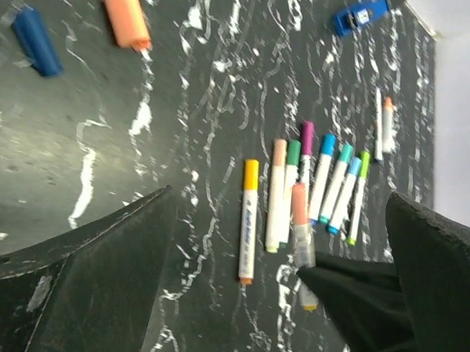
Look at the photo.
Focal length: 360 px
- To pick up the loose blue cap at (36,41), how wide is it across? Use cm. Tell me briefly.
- Something like 1.8 centimetres.
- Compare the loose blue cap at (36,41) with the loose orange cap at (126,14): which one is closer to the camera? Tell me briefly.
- That's the loose blue cap.
